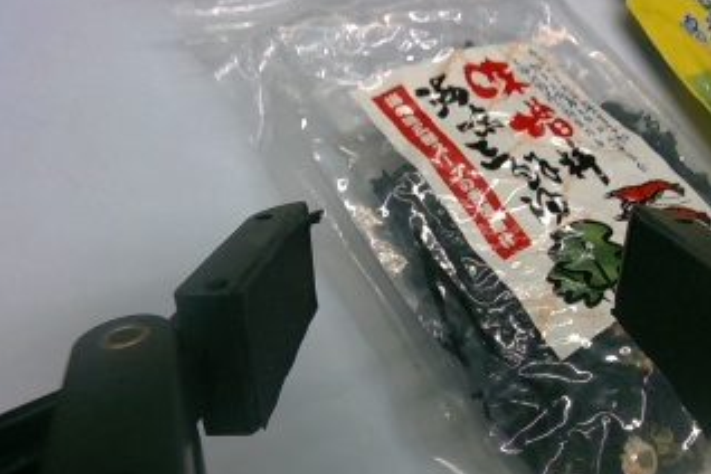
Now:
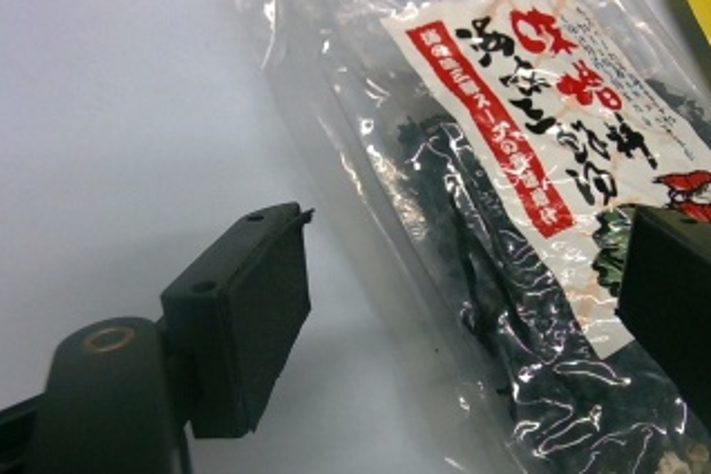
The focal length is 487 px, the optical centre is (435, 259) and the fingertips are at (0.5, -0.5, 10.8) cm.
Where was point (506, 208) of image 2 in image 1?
[467, 238]
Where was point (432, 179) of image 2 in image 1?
[400, 222]
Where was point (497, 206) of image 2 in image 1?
[458, 238]
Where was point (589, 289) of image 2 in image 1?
[545, 300]
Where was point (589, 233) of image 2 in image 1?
[544, 250]
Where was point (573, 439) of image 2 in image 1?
[543, 432]
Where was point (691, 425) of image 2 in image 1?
[653, 412]
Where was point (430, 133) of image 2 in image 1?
[397, 182]
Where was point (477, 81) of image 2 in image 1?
[436, 132]
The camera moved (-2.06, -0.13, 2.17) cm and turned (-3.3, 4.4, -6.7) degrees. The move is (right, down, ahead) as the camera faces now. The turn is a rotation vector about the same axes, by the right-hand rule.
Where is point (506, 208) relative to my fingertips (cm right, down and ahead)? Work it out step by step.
Match in image 1: (467, 238)
Lens distortion: small
Corrected for the turn = (467, 238) rotated by (3.3, -4.4, 6.7) degrees = (434, 212)
Disparity in x = 434 - 506 = -72 px
Pixels from centre = 434 - 435 = -1 px
Depth = (focal length × move right - pixels from centre × move ahead) / disparity = (487 × (-2.06) - (-1) × 2.17) / (-72) = (-1003.22 - (-2.17)) / (-72) = -1001.05 / (-72) = 13.9 cm
Right of the camera = (x - centre x) × depth / focal length = (506 - 435) × 13.9 / 487 = 2.0 cm
Down from the camera = (y - centre y) × depth / focal length = (208 - 259) × 13.9 / 487 = -1.5 cm
From the fingertips = (right, down, depth) - fingertips = (2.0, -1.5, 13.9) - (0.5, -0.5, 10.8) = (1.5, -1.0, 3.1) cm
Is that point where the fingertips would close? no
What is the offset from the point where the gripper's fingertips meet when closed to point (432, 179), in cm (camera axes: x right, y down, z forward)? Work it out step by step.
Match in image 1: (400, 222)
Lens distortion: small
Corrected for the turn = (400, 222) rotated by (3.3, -4.4, 6.7) degrees = (368, 187)
Disparity in x = 368 - 432 = -64 px
Pixels from centre = 368 - 435 = -67 px
Depth = (focal length × move right - pixels from centre × move ahead) / disparity = (487 × (-2.06) - (-67) × 2.17) / (-64) = (-1003.22 - (-145.39)) / (-64) = -857.83 / (-64) = 13.4 cm
Right of the camera = (x - centre x) × depth / focal length = (432 - 435) × 13.4 / 487 = -0.1 cm
Down from the camera = (y - centre y) × depth / focal length = (179 - 259) × 13.4 / 487 = -2.2 cm
From the fingertips = (right, down, depth) - fingertips = (-0.1, -2.2, 13.4) - (0.5, -0.5, 10.8) = (-0.6, -1.7, 2.6) cm
Is that point where the fingertips would close? no
